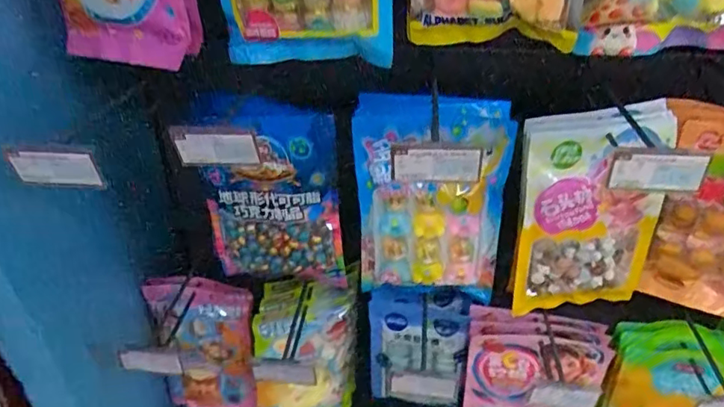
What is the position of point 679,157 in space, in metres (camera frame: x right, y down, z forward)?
(0.269, -0.039, 0.467)

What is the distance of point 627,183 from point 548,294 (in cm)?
25.5

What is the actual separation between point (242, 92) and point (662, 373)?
0.641m

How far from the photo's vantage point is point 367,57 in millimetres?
565

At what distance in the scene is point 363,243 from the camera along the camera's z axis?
691 millimetres

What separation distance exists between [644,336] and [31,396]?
2.499 ft

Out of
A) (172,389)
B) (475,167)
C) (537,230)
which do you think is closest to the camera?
(475,167)

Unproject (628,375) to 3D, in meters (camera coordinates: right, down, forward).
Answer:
(0.364, 0.235, 0.756)

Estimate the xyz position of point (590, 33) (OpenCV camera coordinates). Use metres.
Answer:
(0.219, -0.162, 0.528)

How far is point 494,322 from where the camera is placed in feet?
2.522

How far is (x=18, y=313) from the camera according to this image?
59.0 centimetres

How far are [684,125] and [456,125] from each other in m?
0.256

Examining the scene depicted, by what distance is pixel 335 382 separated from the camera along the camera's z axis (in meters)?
0.865

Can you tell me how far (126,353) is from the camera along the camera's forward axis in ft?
2.129

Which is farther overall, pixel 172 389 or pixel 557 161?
pixel 172 389

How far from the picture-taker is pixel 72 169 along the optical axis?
1.514 feet

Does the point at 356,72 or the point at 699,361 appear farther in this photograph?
the point at 699,361

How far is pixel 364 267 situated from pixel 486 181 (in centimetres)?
19.2

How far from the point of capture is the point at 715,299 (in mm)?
678

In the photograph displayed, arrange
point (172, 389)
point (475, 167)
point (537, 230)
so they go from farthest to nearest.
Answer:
1. point (172, 389)
2. point (537, 230)
3. point (475, 167)

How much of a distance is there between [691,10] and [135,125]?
558mm

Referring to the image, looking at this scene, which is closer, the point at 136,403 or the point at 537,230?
the point at 537,230

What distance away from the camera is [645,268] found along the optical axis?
710 millimetres
